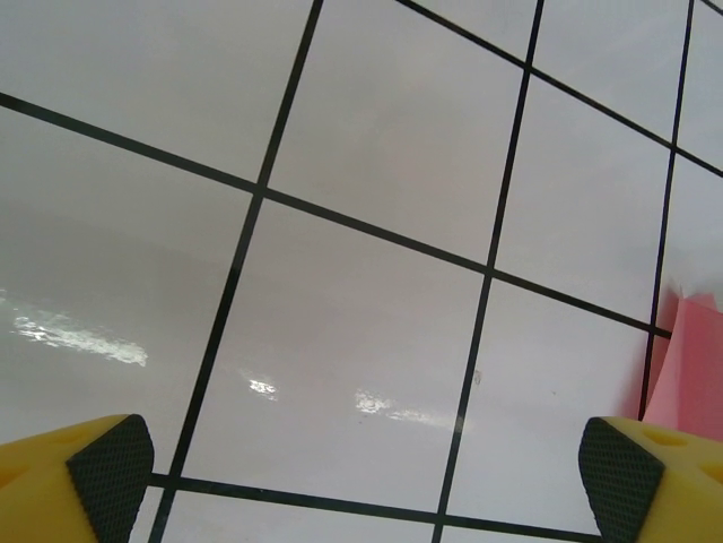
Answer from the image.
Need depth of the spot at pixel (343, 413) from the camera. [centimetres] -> Around 16.2 centimetres.
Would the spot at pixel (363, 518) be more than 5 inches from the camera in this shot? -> yes
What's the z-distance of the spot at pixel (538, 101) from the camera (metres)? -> The spot at pixel (538, 101) sits about 0.208 metres away.
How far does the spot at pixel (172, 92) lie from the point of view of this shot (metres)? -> The spot at pixel (172, 92) sits about 0.151 metres away.
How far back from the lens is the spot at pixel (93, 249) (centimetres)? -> It's roughly 13.9 centimetres from the lens.
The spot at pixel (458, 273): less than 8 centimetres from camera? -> no
